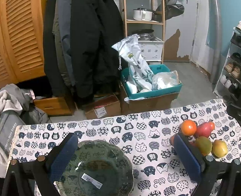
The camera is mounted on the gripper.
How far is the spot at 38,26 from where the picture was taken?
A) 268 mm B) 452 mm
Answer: B
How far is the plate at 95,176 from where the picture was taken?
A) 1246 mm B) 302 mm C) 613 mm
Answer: B
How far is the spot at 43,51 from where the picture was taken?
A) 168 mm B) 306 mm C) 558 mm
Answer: C
